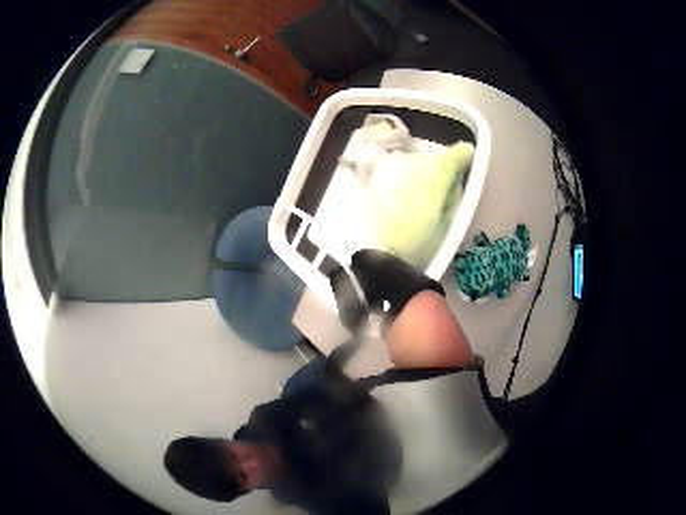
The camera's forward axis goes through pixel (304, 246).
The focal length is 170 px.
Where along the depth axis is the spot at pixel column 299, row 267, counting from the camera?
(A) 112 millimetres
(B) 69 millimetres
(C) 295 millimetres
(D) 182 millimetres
(C)
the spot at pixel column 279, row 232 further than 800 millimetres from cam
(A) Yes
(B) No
(B)
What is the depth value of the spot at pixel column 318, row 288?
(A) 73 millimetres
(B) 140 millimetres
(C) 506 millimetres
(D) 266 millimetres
(D)
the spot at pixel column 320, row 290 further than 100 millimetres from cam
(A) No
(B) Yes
(B)
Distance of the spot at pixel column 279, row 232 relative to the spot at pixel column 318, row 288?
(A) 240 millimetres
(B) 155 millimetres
(B)
